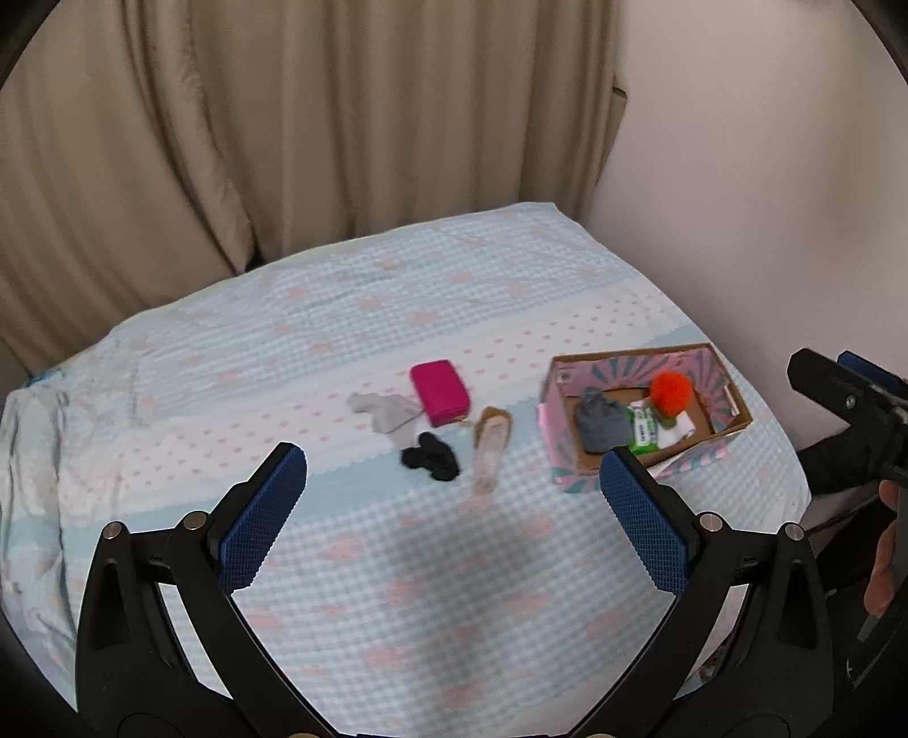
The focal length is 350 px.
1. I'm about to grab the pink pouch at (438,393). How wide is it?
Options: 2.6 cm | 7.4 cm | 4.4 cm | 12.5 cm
7.4 cm
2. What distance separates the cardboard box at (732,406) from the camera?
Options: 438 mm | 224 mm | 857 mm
438 mm
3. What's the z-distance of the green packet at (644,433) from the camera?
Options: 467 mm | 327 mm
467 mm
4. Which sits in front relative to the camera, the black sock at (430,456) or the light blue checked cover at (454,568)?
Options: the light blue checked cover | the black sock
the light blue checked cover
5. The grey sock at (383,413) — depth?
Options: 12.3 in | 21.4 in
21.4 in
